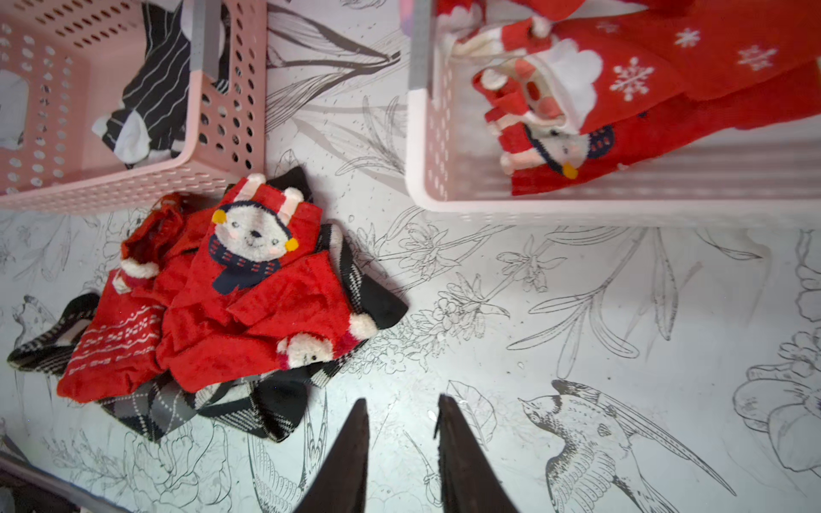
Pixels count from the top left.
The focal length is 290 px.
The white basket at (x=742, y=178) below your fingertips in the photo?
no
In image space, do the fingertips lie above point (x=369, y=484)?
yes
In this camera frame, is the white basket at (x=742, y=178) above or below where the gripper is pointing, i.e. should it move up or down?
up
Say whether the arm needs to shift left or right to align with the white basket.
right
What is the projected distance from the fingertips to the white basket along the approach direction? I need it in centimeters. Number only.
12.1
